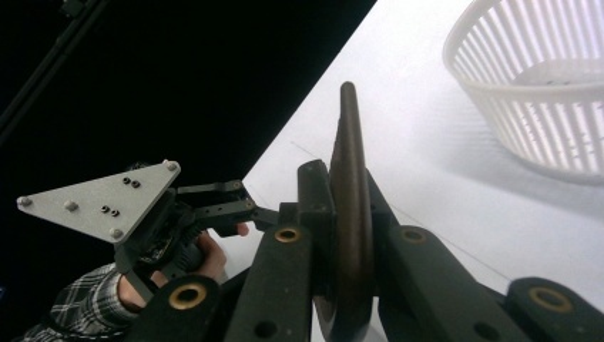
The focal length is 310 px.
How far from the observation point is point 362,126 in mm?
386

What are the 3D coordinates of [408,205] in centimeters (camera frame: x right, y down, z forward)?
(9.9, 3.1, 28.4)

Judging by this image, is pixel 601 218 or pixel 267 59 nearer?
pixel 601 218

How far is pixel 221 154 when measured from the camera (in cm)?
110.4

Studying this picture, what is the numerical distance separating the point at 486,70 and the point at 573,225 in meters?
0.13

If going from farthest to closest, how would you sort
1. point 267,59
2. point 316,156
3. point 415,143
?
point 267,59 > point 316,156 > point 415,143

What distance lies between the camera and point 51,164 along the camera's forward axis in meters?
0.87

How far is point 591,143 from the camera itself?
0.17 metres

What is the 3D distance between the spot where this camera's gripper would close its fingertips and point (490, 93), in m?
0.13

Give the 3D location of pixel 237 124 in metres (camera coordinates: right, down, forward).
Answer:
(-0.225, -0.166, 1.094)

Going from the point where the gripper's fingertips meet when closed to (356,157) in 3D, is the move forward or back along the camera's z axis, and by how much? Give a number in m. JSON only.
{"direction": "back", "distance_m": 0.027}

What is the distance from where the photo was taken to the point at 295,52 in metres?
1.11

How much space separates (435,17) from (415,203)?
10.25 inches

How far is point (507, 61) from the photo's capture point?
9.72 inches

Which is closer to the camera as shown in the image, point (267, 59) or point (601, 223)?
point (601, 223)

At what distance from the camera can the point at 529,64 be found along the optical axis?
9.87 inches

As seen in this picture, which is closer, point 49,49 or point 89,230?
point 89,230

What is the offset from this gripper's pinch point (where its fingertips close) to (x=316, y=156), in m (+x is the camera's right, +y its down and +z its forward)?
(0.013, -0.030, 0.310)

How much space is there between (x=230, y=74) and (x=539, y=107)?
3.224 feet

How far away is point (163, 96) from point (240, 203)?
836 millimetres

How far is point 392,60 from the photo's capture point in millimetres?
410

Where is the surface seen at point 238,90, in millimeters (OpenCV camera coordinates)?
(-213, -278, 1060)

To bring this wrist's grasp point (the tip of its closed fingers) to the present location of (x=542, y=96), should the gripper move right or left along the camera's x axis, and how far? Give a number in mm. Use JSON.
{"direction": "right", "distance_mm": 112}

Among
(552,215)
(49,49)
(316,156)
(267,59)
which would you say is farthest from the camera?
(267,59)

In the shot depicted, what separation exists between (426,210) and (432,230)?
2.0 cm

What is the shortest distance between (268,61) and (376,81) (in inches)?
29.55

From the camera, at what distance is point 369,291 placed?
7.2 centimetres
